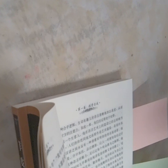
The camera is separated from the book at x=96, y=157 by 20.0 centimeters.
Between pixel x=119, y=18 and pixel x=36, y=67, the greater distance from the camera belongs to pixel x=119, y=18.
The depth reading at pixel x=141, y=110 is 25.8 centimeters.
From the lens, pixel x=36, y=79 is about 16.3 centimeters away.
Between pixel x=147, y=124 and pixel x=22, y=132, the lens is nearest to pixel x=22, y=132.
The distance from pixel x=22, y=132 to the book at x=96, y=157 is 9.0 centimeters.
